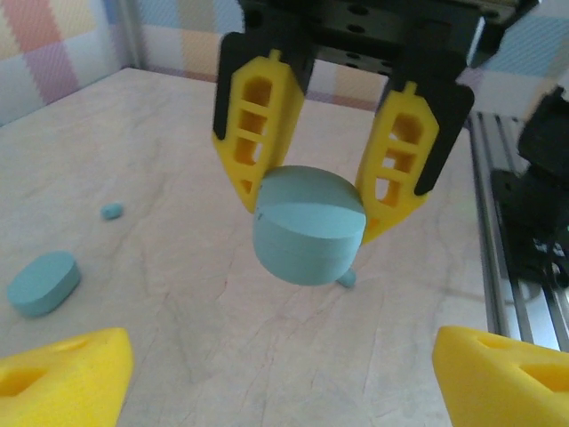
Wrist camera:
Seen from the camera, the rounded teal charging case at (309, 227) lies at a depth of 4.4 in.
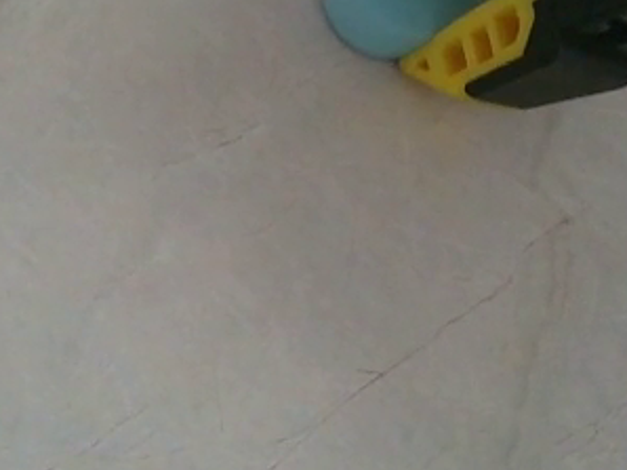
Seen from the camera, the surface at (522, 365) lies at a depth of 10.6 in.
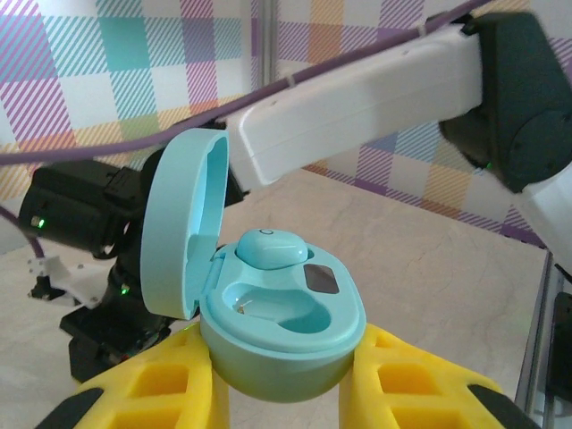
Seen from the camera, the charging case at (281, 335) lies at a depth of 2.7 in.
